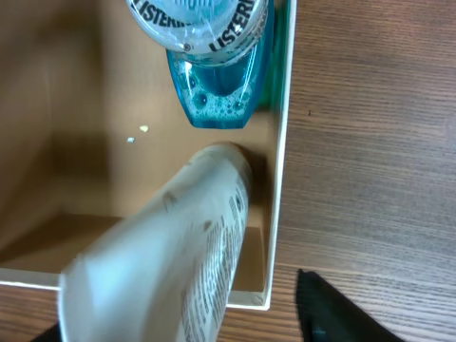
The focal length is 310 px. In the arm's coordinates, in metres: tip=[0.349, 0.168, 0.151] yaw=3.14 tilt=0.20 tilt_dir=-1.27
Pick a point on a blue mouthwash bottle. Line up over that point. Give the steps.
Blue mouthwash bottle: at (214, 32)
Spot straight below the gripper: (238, 165)
Error right in the picture ≈ -0.001 m
Error up in the picture ≈ 0.069 m
Picture right, in the arm's axes = (cos(yaw), sin(yaw)) = (cos(3.14), sin(3.14)) = (-1.000, 0.002)
Picture up, in the arm's axes = (-sin(yaw), cos(yaw)) = (-0.002, -1.000)
Move = error right × picture right + error up × picture up = -0.001 × (-1.000, 0.002) + 0.069 × (-0.002, -1.000) = (0.001, -0.069) m
Target = tip + move = (0.349, 0.168) + (0.001, -0.069) = (0.350, 0.099) m
Distance to move = √(0.001² + (-0.069)²) = 0.069 m
Lined up before the move (within 0.02 m)? 0.069 ≥ 0.02, so no
